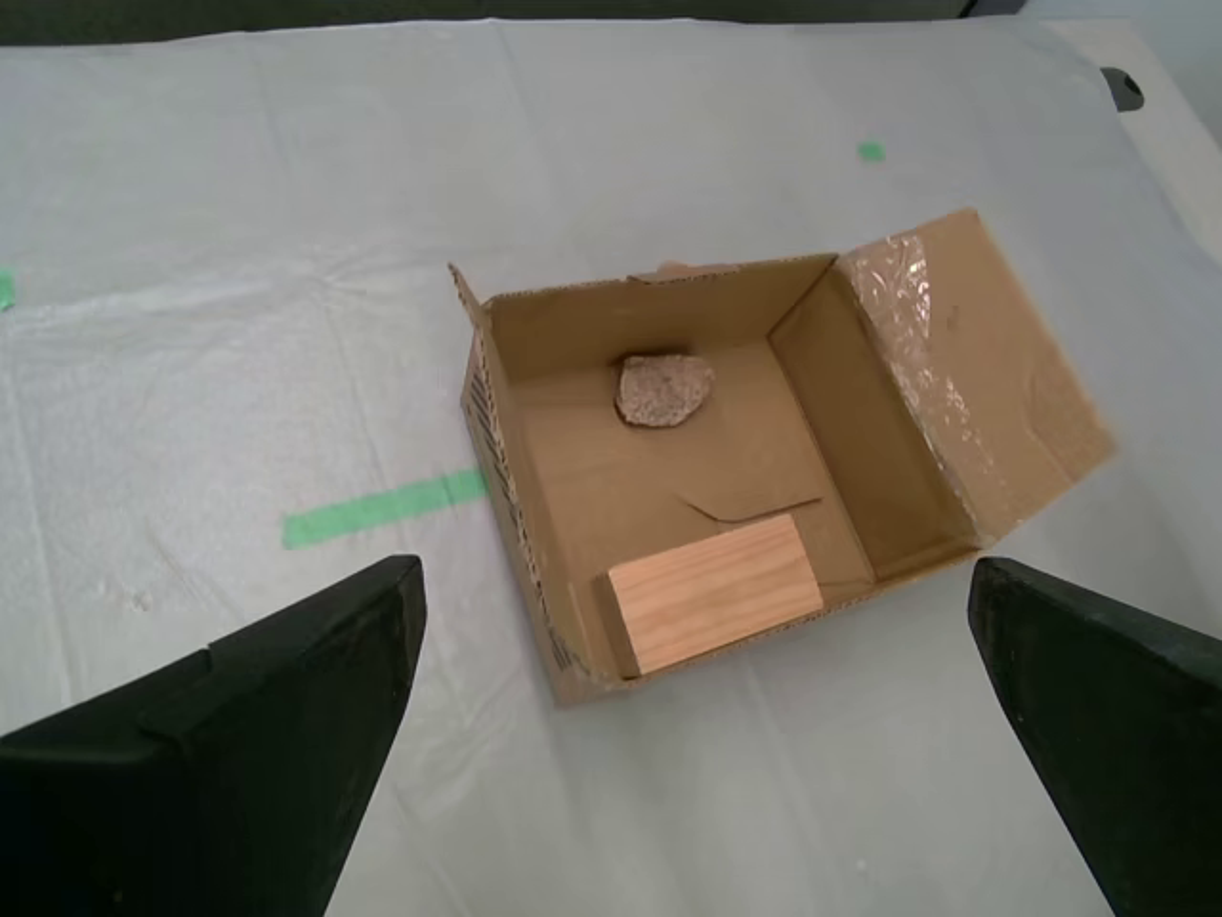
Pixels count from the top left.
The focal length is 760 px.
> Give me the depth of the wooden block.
43.4 cm
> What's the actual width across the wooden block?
6.1 cm
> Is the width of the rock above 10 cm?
no
